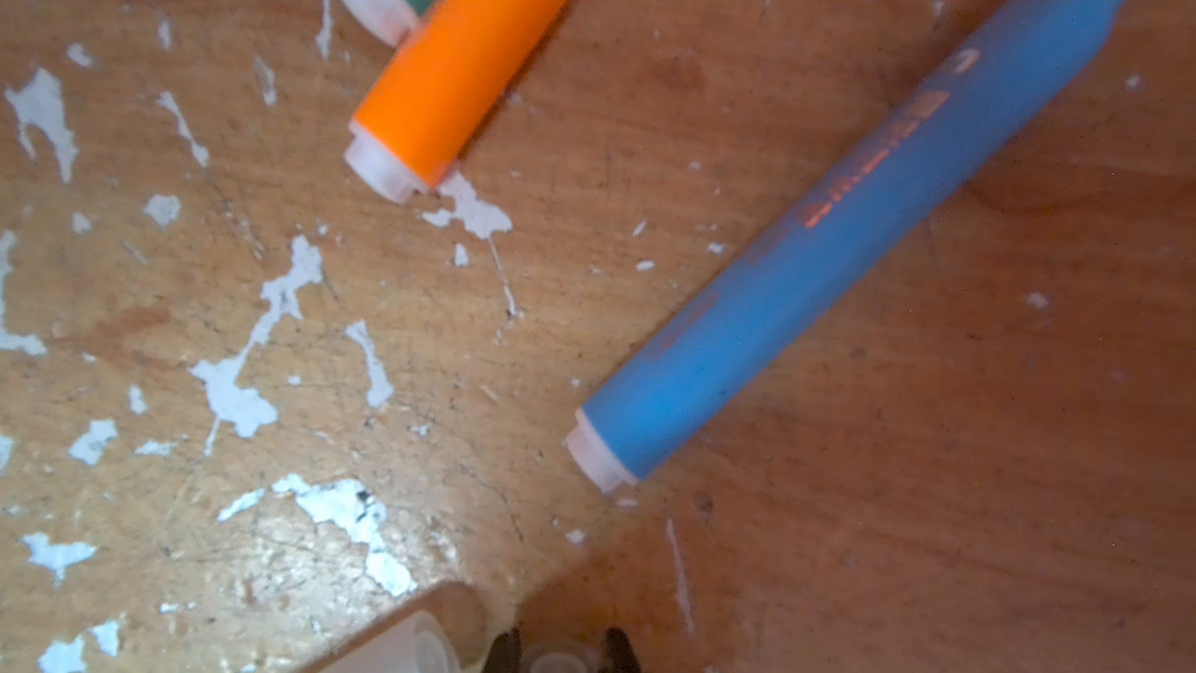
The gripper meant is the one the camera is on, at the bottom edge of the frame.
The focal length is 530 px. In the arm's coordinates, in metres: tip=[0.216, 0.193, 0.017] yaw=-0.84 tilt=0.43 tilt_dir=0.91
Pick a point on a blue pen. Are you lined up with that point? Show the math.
Blue pen: at (1038, 42)
Spot straight below the gripper: (554, 657)
Error right in the picture ~ 0.071 m
Error up in the picture ~ 0.093 m
Picture right, in the arm's axes = (cos(yaw), sin(yaw)) = (cos(-0.84), sin(-0.84)) = (0.667, -0.745)
Picture up, in the arm's axes = (-sin(yaw), cos(yaw)) = (0.745, 0.667)
Move = error right * picture right + error up * picture up = 0.071 * (0.667, -0.745) + 0.093 * (0.745, 0.667) = (0.117, 0.009) m
Goal = tip + move = (0.216, 0.193) + (0.117, 0.009) = (0.333, 0.202) m
Length of the move = sqrt(0.117**2 + 0.009**2) = 0.117 m
Lined up (within 0.02 m)? 0.117 >= 0.02, so no
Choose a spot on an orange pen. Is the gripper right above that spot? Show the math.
Orange pen: at (439, 87)
Spot straight below the gripper: (554, 657)
Error right in the picture ~ -0.016 m
Error up in the picture ~ 0.090 m
Picture right, in the arm's axes = (cos(yaw), sin(yaw)) = (cos(-0.84), sin(-0.84)) = (0.667, -0.745)
Picture up, in the arm's axes = (-sin(yaw), cos(yaw)) = (0.745, 0.667)
Move = error right * picture right + error up * picture up = -0.016 * (0.667, -0.745) + 0.090 * (0.745, 0.667) = (0.056, 0.072) m
Goal = tip + move = (0.216, 0.193) + (0.056, 0.072) = (0.272, 0.265) m
Length of the move = sqrt(0.056**2 + 0.072**2) = 0.091 m
Lined up (within 0.02 m)? 0.091 >= 0.02, so no
